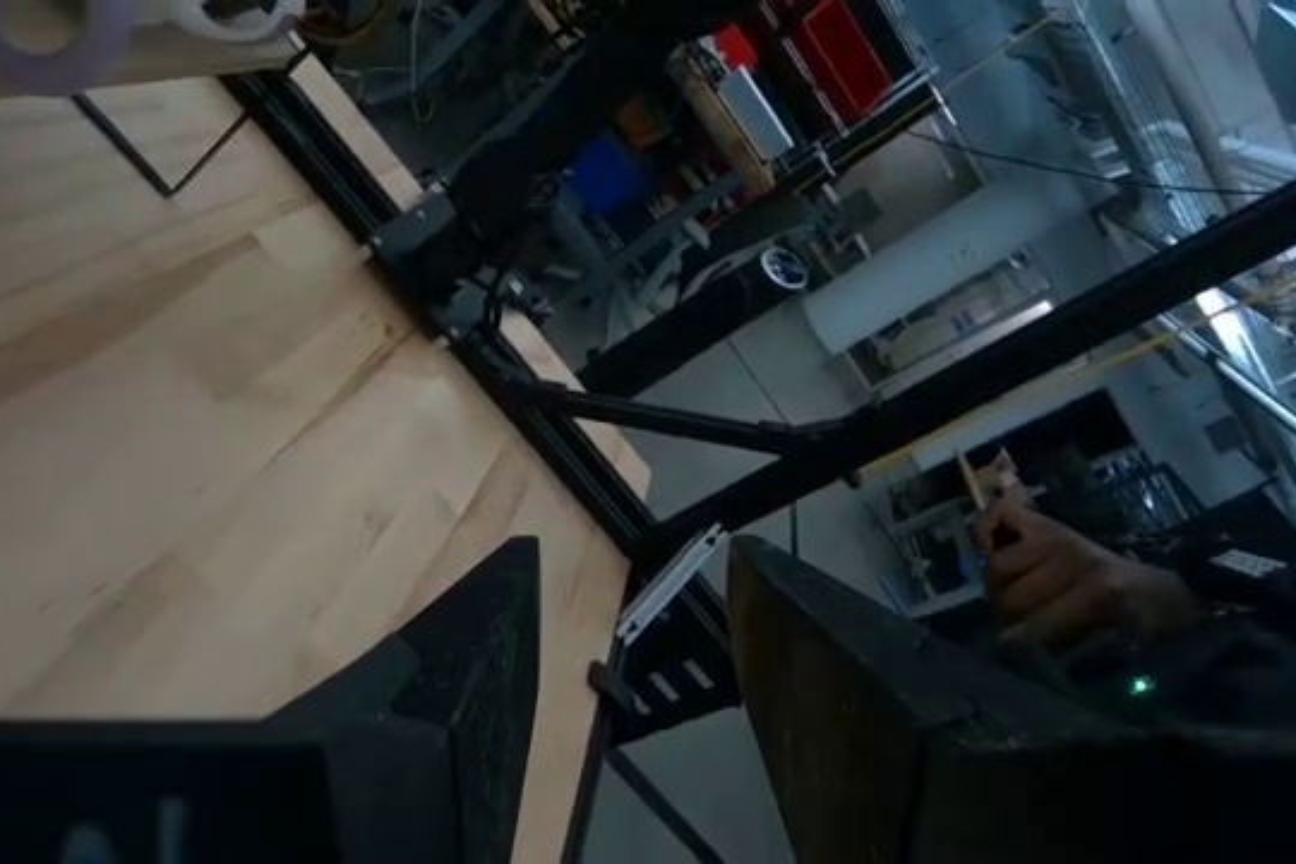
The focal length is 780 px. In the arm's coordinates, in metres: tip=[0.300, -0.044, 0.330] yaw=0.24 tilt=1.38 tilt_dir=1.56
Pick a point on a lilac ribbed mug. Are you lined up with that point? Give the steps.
Lilac ribbed mug: at (56, 73)
Spot straight below the gripper: below the image
Error right in the image ≈ -0.135 m
Error up in the image ≈ 0.224 m
Image right, in the arm's axes = (cos(yaw), sin(yaw)) = (cos(0.24), sin(0.24)) = (0.971, 0.238)
Image up, in the arm's axes = (-sin(yaw), cos(yaw)) = (-0.238, 0.971)
Move = error right × image right + error up × image up = -0.135 × (0.971, 0.238) + 0.224 × (-0.238, 0.971) = (-0.184, 0.185) m
Target = tip + move = (0.300, -0.044) + (-0.184, 0.185) = (0.116, 0.141) m
Distance to move = √((-0.184)² + 0.185²) = 0.261 m
Lined up (within 0.02 m)? 0.261 ≥ 0.02, so no
